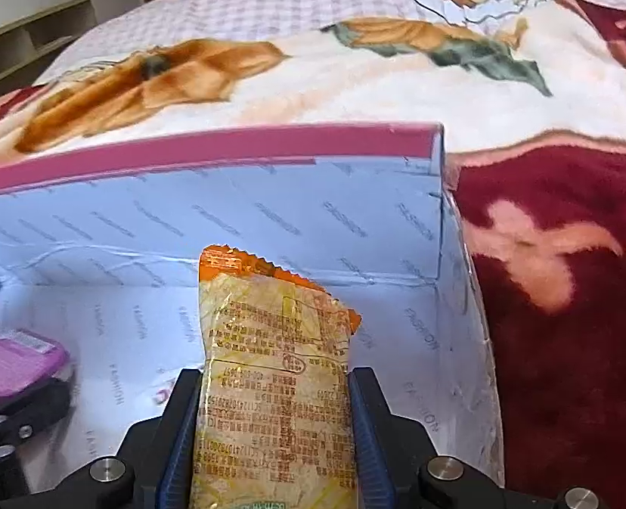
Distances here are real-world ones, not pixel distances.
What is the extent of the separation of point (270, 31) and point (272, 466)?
0.721 metres

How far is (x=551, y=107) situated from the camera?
0.367 meters

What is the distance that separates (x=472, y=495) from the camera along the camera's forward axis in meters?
0.071

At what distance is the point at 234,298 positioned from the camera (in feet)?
0.385

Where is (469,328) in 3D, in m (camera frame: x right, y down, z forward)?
(0.050, 0.023, 0.140)

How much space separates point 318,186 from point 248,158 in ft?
0.087

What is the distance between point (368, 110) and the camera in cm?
39.7

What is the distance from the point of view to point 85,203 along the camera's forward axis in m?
0.190

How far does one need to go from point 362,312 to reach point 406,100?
0.900 feet

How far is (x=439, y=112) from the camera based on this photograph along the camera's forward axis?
37.9cm

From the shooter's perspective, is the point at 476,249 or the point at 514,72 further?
the point at 514,72

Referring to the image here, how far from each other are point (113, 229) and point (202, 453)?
144 mm

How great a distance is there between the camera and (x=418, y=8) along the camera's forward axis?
0.671 m

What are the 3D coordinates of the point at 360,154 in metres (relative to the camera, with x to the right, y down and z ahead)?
(0.015, -0.032, 0.147)

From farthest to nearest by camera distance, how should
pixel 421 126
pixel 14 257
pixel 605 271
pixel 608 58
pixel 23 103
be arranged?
pixel 23 103, pixel 608 58, pixel 14 257, pixel 605 271, pixel 421 126

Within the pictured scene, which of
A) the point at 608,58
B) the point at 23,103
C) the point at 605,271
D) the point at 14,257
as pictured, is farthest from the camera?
the point at 23,103

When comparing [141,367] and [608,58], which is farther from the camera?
[608,58]

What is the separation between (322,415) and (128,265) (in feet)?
0.523

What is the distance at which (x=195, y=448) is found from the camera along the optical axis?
9.3cm

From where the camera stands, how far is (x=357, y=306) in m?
0.201

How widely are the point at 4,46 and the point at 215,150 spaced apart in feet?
5.837

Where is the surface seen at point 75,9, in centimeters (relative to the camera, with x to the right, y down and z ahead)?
(-107.7, -115.0, 173.8)

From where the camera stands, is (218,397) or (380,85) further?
(380,85)
